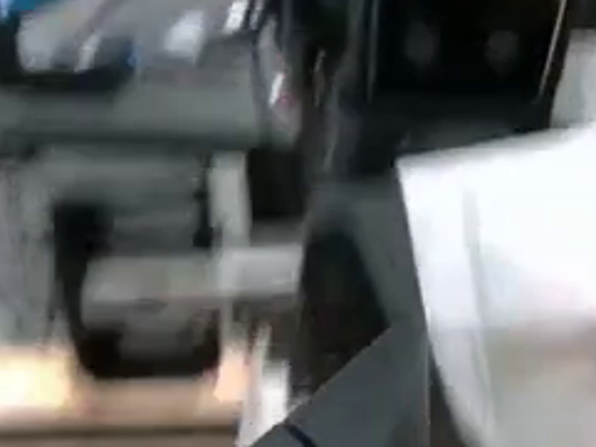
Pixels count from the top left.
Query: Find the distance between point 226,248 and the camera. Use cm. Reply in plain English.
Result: Relative to the camera, point 226,248 sits at a depth of 20 cm.
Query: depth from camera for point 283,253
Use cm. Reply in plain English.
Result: Point 283,253 sits 20 cm from the camera.
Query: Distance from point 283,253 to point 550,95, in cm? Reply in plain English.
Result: The 3D distance between point 550,95 and point 283,253 comes to 8 cm.
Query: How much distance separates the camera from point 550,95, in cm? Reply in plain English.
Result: From the lens, point 550,95 is about 20 cm away.
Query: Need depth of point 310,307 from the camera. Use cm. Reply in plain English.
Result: The z-distance from the camera to point 310,307 is 20 cm.
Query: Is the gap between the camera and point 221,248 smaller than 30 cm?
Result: Yes
